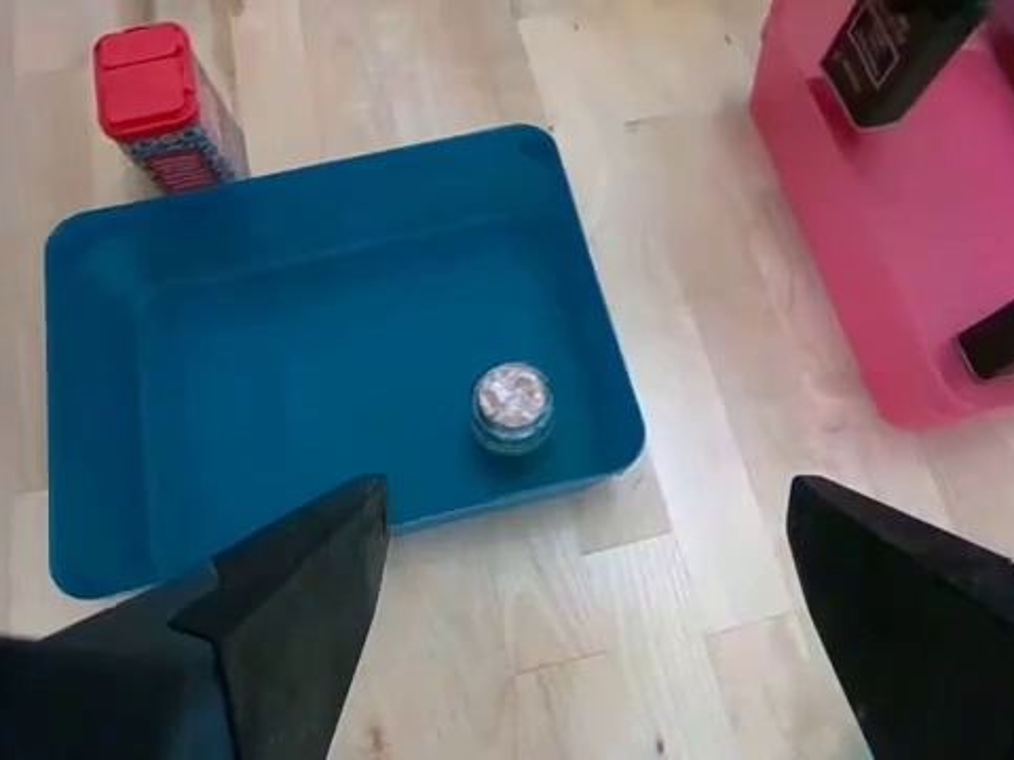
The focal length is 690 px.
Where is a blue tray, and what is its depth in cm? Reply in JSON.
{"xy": [290, 307], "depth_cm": 38.9}
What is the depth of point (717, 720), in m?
0.320
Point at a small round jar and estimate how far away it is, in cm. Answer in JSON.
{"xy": [514, 402], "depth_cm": 30.7}
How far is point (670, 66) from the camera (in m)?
0.446
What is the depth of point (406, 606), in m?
0.336
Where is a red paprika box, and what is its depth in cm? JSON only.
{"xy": [167, 119], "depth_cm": 33.6}
